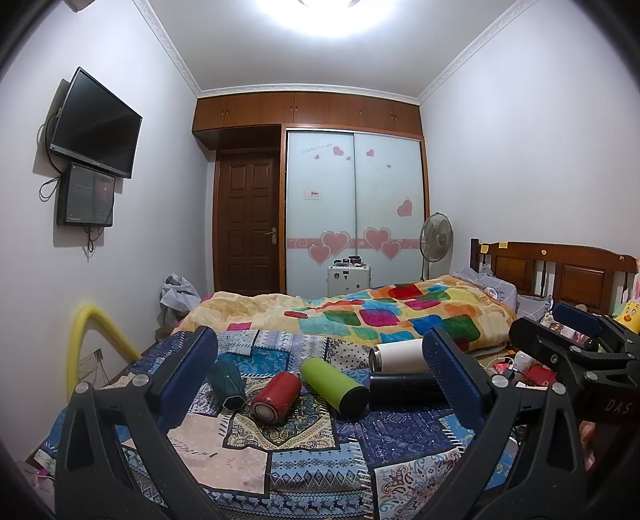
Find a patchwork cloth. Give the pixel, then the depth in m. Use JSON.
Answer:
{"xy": [280, 452], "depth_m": 0.274}

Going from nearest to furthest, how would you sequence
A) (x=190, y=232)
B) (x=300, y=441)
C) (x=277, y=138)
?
(x=300, y=441) → (x=190, y=232) → (x=277, y=138)

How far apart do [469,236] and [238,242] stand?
2.548m

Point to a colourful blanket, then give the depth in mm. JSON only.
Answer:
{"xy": [380, 316], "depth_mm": 1020}

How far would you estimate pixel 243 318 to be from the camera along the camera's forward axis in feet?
3.081

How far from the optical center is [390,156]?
94.94 inches

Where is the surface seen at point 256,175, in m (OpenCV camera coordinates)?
(-0.811, -1.037, 2.905)

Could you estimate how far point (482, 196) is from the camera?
1.576 meters

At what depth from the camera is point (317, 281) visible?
243.4 cm

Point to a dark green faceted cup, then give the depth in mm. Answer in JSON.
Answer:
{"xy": [229, 386], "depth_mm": 385}

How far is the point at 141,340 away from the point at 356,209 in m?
2.233

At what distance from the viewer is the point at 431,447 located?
10.25 inches

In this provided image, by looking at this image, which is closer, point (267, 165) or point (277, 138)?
point (277, 138)

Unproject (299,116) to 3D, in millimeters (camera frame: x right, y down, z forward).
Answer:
(-223, -1477, 2268)

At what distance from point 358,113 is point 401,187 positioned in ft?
3.098

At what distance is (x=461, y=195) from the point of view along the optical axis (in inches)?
73.41

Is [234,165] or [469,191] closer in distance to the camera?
[469,191]

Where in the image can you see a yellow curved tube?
(74,339)

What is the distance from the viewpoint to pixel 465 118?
160.3cm

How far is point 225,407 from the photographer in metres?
0.364

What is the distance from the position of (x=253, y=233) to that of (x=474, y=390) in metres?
3.027
